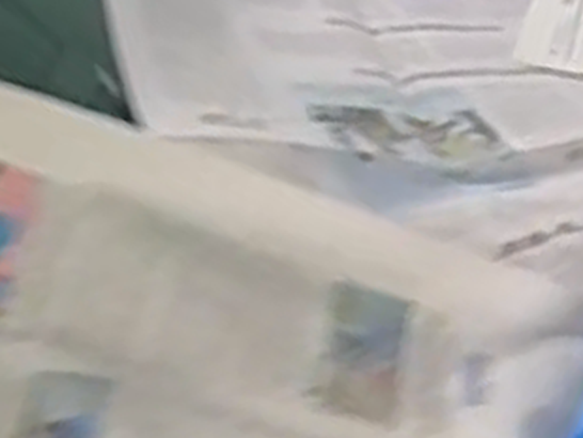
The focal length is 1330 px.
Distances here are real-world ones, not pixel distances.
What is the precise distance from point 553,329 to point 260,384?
0.14 m

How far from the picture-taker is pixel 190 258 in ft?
1.86

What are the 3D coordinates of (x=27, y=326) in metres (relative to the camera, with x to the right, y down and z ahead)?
(-0.106, 0.043, 0.544)

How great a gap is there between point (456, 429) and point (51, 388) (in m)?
0.16

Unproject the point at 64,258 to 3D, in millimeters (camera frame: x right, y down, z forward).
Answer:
(-93, 16, 555)

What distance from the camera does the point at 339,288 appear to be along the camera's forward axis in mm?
581

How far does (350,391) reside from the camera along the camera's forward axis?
0.53 m

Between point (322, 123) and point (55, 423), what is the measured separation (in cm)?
30.4

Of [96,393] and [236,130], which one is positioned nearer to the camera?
[96,393]

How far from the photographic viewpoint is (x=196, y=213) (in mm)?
593

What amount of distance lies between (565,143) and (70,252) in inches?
14.00

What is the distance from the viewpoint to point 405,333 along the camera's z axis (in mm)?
568

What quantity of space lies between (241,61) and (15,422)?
0.34m

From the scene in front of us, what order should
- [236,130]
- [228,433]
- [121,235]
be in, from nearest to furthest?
[228,433] < [121,235] < [236,130]

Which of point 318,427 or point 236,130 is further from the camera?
point 236,130

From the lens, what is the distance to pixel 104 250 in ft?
1.83

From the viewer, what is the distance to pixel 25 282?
1.803ft

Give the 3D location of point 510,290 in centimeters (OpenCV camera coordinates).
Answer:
(10.0, 3.2, 60.3)

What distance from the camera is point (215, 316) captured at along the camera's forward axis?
0.55 metres

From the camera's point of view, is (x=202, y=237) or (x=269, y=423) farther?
(x=202, y=237)

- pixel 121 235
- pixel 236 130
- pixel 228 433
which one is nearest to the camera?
pixel 228 433

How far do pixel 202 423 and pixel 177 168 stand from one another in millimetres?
156

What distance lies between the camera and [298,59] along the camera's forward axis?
0.83 meters
